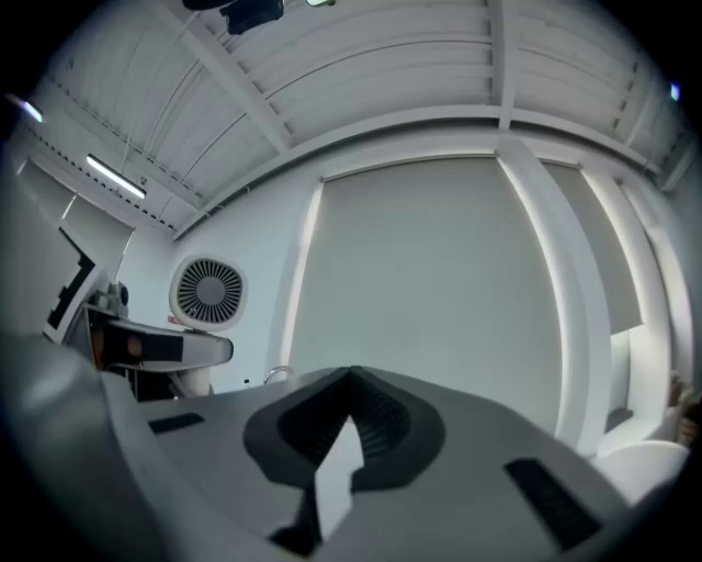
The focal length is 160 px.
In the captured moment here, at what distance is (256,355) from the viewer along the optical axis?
0.800 m

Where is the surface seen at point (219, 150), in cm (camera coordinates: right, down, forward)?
(-135.0, -132.8, 116.0)

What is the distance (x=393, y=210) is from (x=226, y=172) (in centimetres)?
188.9

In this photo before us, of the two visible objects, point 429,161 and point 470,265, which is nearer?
point 470,265

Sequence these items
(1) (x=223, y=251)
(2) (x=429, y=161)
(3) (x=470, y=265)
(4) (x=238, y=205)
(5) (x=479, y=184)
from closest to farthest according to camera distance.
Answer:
(3) (x=470, y=265) < (5) (x=479, y=184) < (2) (x=429, y=161) < (1) (x=223, y=251) < (4) (x=238, y=205)

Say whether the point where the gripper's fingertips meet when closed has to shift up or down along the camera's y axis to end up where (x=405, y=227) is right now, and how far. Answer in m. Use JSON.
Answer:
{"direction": "up", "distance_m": 0.372}

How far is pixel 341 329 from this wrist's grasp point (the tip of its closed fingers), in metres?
0.779

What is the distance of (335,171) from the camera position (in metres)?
1.317

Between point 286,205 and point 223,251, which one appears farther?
point 223,251

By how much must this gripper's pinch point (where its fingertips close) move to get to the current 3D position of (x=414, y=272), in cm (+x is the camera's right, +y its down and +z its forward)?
(33.1, -9.5, 72.9)

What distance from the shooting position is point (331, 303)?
3.053 feet

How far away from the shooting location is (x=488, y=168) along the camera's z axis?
0.894m

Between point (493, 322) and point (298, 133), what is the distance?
1.968m

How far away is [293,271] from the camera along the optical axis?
1.031m

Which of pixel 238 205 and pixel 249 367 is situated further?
pixel 238 205

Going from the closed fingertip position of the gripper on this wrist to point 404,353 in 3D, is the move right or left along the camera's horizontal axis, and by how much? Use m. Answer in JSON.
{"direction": "right", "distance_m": 0.249}

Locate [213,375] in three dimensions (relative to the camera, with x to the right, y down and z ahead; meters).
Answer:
(-0.971, 0.667, 0.864)

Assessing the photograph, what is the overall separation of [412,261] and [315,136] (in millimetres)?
1391

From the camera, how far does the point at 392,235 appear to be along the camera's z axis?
958mm

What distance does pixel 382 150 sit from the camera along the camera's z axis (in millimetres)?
1115

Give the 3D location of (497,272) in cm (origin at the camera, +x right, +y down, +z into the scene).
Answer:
(74.1, -4.1, 68.7)

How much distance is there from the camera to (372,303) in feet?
2.796

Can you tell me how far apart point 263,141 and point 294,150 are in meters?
0.356

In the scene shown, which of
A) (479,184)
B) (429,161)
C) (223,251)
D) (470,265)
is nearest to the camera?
(470,265)

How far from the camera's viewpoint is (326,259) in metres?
1.055

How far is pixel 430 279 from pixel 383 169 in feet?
3.290

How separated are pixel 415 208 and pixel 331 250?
1.992 feet
